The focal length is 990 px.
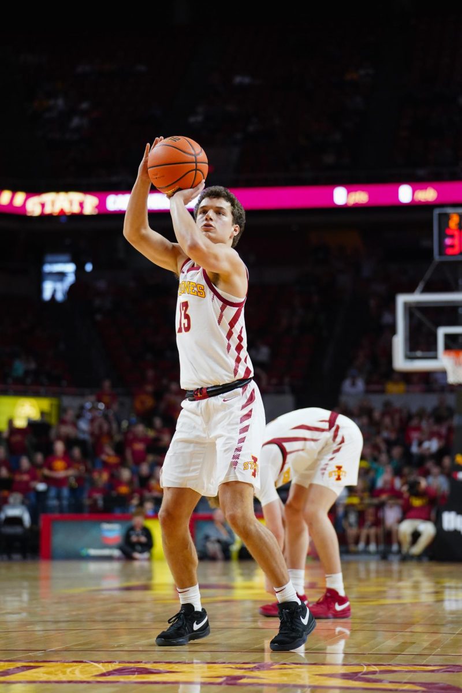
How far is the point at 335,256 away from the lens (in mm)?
28781

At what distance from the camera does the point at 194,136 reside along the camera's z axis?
1131 inches

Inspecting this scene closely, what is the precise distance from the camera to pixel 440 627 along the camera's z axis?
676cm

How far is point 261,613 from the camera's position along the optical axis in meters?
7.75

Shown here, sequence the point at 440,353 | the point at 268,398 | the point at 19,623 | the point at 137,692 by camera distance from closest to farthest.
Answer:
the point at 137,692, the point at 19,623, the point at 440,353, the point at 268,398

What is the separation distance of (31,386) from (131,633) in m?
18.5

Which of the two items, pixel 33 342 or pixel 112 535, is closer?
pixel 112 535

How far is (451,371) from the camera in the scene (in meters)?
16.2

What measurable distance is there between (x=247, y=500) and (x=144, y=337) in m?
21.3

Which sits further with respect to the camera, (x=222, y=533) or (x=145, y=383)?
(x=145, y=383)

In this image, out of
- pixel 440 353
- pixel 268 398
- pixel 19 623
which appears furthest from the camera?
pixel 268 398

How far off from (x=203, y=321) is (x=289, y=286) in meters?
22.3

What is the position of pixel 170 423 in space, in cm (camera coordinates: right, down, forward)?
(-138, 176, 2266)

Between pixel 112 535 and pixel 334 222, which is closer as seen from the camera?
pixel 112 535

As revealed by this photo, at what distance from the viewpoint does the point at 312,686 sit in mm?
4445

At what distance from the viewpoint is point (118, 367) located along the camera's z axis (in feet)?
86.3

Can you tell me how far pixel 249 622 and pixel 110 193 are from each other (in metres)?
19.3

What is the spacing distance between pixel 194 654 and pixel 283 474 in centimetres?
261

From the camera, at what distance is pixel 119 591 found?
10648 millimetres

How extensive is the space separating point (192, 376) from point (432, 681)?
7.49 ft

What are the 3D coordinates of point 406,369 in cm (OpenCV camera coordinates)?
(296, 39, 1670)

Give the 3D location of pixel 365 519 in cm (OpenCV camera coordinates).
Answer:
(245, 315, 1808)

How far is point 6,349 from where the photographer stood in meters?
26.3
